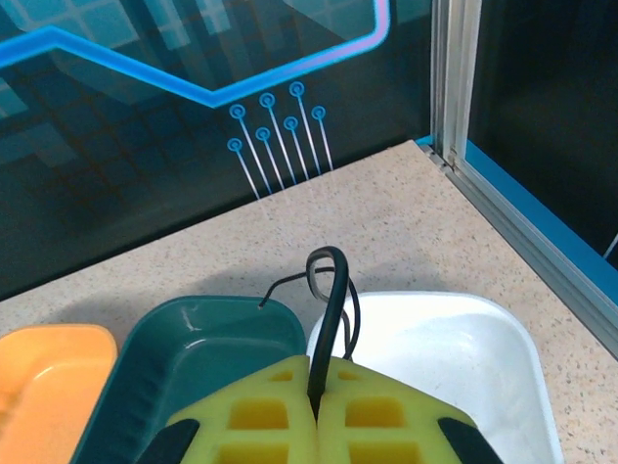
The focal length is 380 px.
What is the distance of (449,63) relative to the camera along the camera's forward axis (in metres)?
0.445

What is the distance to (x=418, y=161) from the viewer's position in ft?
1.650

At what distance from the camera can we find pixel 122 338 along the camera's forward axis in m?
0.424

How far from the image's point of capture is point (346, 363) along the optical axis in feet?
0.282

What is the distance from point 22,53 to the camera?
0.344m

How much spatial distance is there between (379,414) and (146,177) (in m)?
0.451

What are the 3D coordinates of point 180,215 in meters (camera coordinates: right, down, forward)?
(-0.172, -0.021, 0.512)

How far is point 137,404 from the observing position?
0.336 metres

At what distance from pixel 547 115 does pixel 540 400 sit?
0.271m

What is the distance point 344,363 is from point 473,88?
1.544 feet

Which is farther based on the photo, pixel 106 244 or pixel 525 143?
pixel 106 244

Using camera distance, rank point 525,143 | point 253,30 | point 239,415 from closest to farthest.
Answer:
point 239,415, point 253,30, point 525,143

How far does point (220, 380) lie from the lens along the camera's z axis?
361 millimetres

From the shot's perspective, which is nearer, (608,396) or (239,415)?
(239,415)

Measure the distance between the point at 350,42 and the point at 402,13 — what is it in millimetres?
64

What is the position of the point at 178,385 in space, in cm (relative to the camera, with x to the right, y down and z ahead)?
(-12.6, 14.8, 36.6)

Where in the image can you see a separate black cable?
(335, 302)

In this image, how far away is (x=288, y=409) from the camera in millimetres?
69
